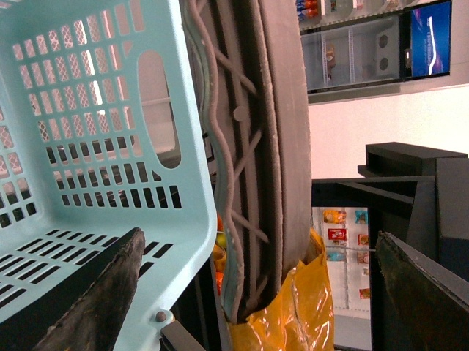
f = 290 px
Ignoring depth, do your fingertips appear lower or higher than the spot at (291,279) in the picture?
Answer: higher
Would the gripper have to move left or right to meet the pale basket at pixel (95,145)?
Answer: left
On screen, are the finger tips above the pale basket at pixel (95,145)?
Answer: no
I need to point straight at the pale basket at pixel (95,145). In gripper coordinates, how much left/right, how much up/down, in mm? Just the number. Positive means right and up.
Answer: [-151, -52]
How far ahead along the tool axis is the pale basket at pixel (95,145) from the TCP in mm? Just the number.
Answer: 199
